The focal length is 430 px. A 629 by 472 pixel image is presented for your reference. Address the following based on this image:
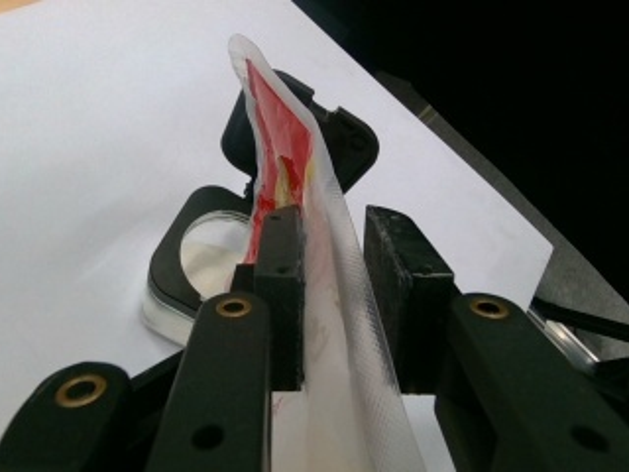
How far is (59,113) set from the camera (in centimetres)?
30.5

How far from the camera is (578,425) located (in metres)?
0.05

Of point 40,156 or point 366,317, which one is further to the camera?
point 40,156

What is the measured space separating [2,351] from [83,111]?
0.594 ft

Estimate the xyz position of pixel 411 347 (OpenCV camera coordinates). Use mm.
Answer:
(19, 21, 83)

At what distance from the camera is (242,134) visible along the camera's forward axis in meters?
0.22

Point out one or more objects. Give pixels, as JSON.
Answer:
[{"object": "packet", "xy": [307, 197]}]

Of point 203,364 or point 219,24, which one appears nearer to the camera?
point 203,364

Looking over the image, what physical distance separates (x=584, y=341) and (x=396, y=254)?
1583mm

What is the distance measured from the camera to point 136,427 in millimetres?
63

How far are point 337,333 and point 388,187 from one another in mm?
340

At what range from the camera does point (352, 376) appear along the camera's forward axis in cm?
7.6

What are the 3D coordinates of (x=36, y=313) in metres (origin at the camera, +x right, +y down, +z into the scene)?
(-0.169, 0.047, 0.248)

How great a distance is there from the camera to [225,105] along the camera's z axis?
37.2cm

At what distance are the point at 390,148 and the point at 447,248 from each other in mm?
114

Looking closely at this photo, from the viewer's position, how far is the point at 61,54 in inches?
12.82

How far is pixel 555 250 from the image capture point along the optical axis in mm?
1411

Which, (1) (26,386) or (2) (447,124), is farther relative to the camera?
(2) (447,124)
